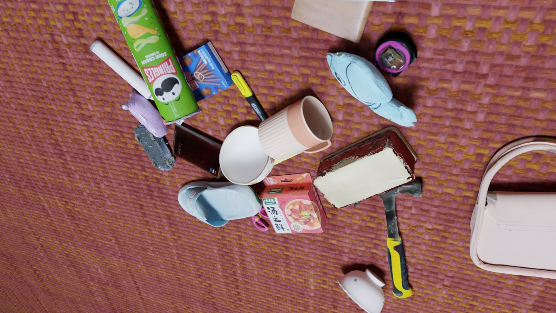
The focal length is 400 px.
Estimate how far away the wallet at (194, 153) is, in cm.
85.1
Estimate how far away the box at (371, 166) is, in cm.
70.2
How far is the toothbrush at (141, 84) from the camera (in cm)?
78.9
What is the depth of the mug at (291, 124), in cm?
70.4
